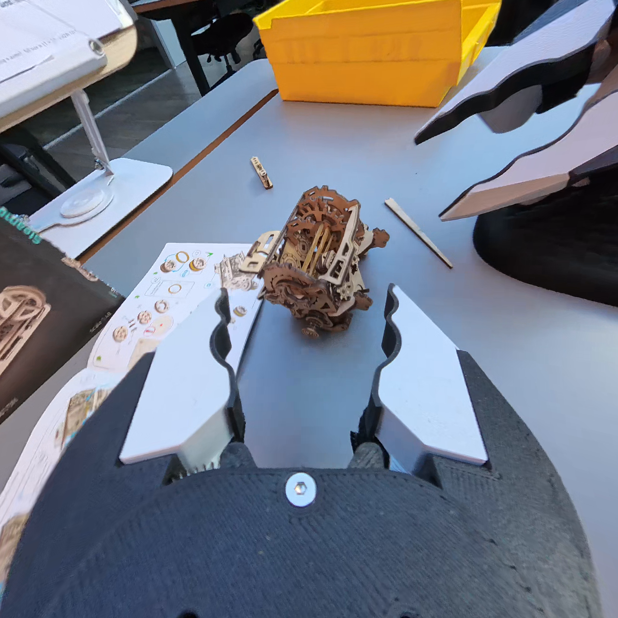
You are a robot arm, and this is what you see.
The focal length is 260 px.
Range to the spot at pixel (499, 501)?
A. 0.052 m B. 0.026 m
A
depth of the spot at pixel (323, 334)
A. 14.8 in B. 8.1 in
B
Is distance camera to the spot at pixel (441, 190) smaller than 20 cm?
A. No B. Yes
A
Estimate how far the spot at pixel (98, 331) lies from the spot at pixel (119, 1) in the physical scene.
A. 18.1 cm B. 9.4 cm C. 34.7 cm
C
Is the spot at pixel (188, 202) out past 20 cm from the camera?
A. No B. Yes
B
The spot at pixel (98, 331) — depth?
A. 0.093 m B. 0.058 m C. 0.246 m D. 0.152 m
C
